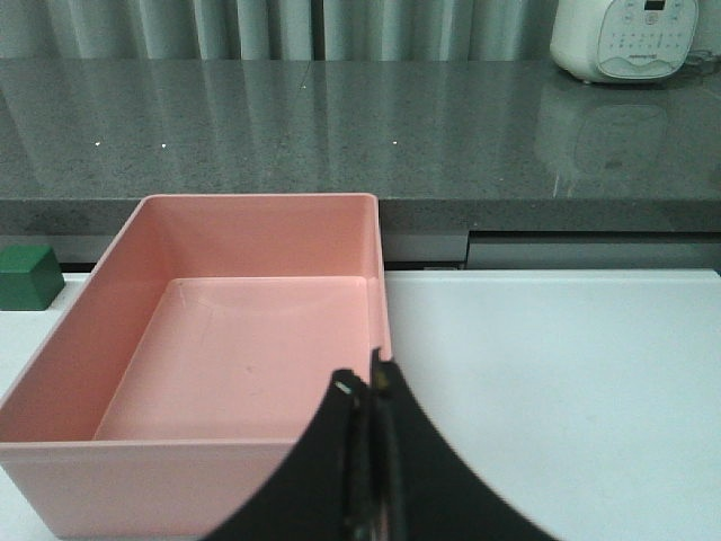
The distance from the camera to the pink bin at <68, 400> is 40.2 cm.
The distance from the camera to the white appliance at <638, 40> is 86.6 cm.
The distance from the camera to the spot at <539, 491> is 39.9 cm.
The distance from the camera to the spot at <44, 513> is 35.1 cm.
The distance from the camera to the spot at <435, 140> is 73.4 cm.
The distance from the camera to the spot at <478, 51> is 112.9 cm.
